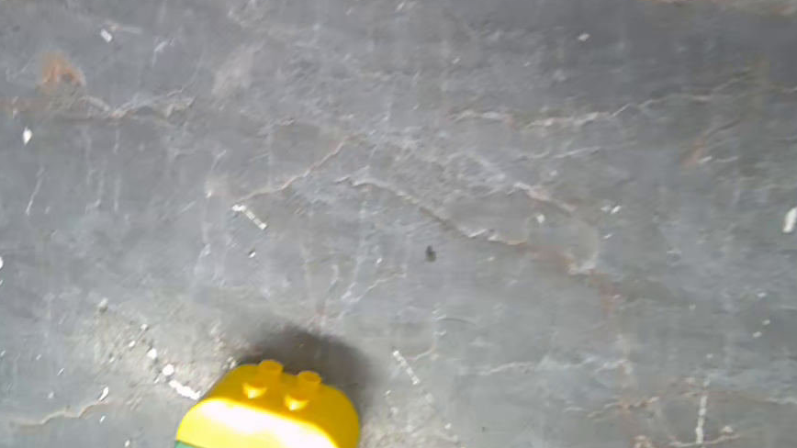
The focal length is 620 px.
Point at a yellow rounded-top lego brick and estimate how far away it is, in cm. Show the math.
Position in the image: (279, 420)
Edge pixels: (207, 395), (358, 441)
Span in pixels = √((358 − 207)² + (441 − 395)²) = 158 px
True span ≈ 5.8 cm
Depth = focal length × true span ÷ span in pixels = 620 × 5.8 ÷ 158 = 22.8 cm
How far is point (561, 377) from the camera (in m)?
0.24
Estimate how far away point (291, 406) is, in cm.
22.4
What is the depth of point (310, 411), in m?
0.23
